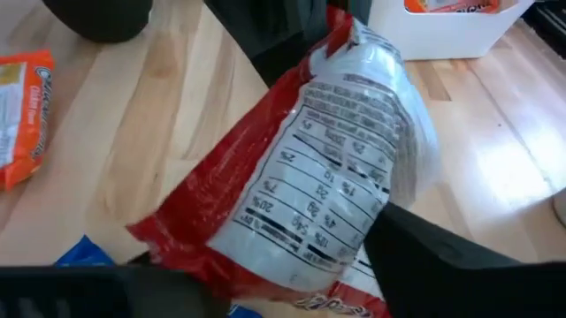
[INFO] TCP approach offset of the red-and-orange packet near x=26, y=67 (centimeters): 14
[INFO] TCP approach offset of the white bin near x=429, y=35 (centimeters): 22
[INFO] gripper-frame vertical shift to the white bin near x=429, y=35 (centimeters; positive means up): 7
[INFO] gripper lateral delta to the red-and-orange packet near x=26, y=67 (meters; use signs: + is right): -0.21
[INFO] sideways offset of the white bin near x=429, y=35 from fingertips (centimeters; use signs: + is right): 14
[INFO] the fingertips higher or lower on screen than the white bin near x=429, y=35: lower
